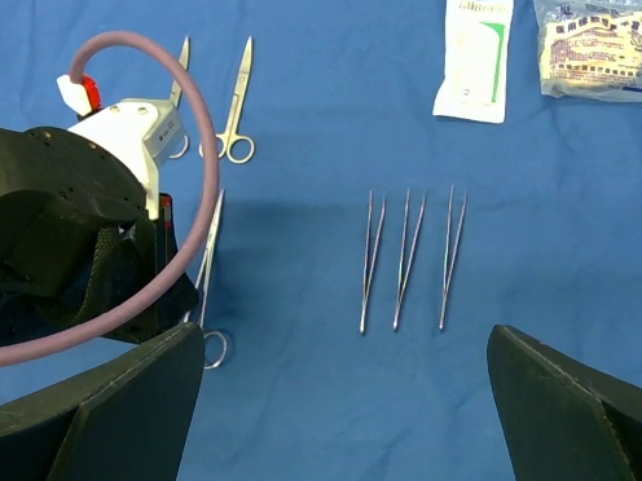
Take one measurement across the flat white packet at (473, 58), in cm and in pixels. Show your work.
Actual size ≈ 5.3 cm
Edges: (446, 56), (507, 61)
Size in pixels = √((507 - 446)² + (61 - 56)²) = 61 px
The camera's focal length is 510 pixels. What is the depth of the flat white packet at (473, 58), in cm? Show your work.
Distance = focal length × actual size / size in pixels = 510 × 5.3 / 61 = 44.3 cm
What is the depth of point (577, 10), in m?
0.428
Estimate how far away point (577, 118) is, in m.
0.419
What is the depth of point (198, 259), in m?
0.444
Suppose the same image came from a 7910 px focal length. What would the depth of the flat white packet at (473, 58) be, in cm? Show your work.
Distance = focal length × actual size / size in pixels = 7910 × 5.3 / 61 = 687.3 cm
